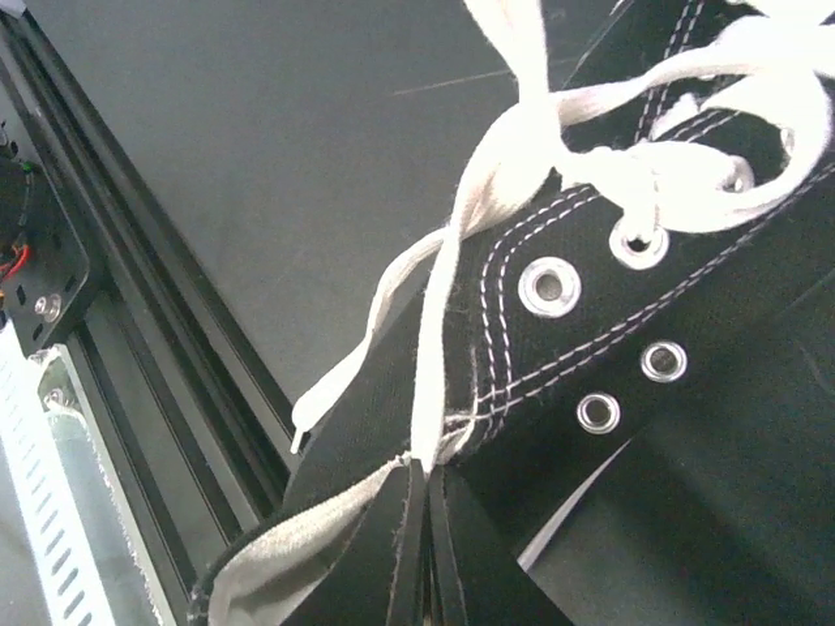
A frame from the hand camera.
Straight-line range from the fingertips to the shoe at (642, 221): 2.4 inches.
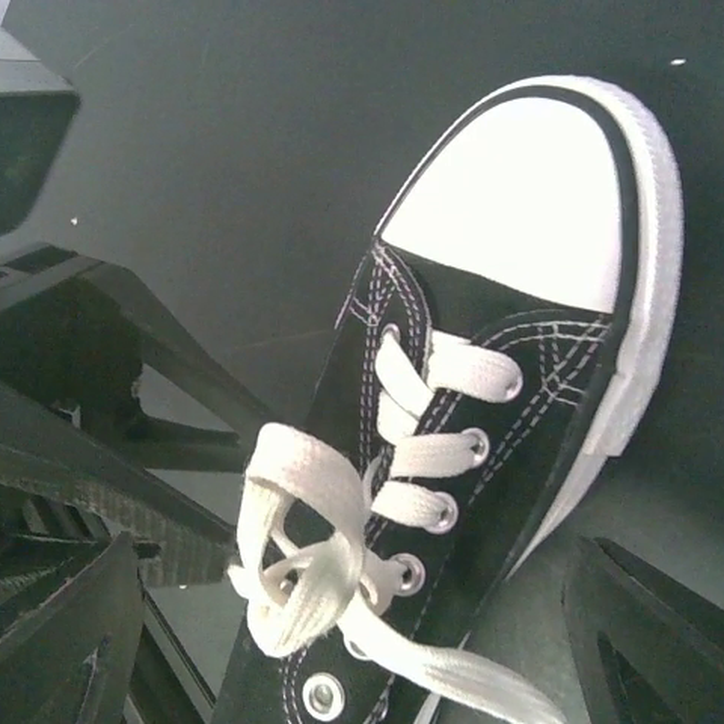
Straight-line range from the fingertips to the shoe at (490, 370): 2.2 inches.
